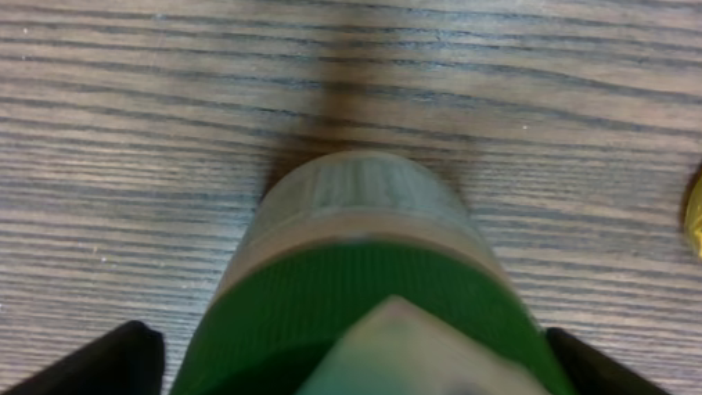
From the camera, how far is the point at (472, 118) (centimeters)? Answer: Approx. 12.7 cm
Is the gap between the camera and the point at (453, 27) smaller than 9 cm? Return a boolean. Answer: False
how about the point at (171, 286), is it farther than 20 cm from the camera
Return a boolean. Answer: False
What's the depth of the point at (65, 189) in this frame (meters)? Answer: Approx. 0.135 m
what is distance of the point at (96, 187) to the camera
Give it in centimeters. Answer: Approx. 13.5 cm
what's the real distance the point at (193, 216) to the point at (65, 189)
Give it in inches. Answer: Approx. 1.5 in
